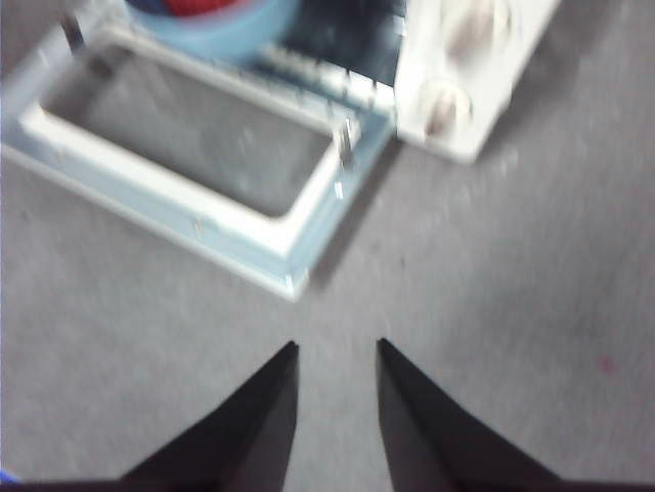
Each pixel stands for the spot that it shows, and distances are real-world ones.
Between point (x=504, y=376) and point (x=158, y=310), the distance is 0.255 meters.
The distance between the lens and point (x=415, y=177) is 0.382 meters.
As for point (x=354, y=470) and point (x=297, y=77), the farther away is point (x=297, y=77).
